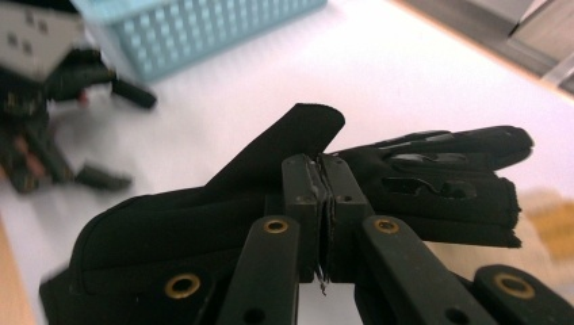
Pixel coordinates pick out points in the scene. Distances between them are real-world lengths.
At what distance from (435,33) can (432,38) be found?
1.3 cm

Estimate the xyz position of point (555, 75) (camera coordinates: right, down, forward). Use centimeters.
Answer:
(110.8, -35.8, 120.4)

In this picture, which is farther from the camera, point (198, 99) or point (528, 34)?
point (528, 34)

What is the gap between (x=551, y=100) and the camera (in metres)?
0.320

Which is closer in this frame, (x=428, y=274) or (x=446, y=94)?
(x=428, y=274)

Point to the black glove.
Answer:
(203,217)

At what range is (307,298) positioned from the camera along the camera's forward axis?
0.701 ft

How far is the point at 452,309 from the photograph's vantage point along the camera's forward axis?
4.9 cm

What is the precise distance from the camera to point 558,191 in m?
0.262

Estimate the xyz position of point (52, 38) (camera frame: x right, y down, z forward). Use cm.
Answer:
(-16.4, -8.6, 20.4)

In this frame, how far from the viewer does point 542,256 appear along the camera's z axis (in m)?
0.213

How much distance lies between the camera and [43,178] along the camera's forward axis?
0.715 feet

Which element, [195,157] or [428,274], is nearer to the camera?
[428,274]

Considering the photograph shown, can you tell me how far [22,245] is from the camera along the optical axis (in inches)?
9.16

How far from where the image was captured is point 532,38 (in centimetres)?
127.0

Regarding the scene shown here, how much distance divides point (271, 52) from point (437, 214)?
0.288 m

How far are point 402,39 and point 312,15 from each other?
0.398 ft
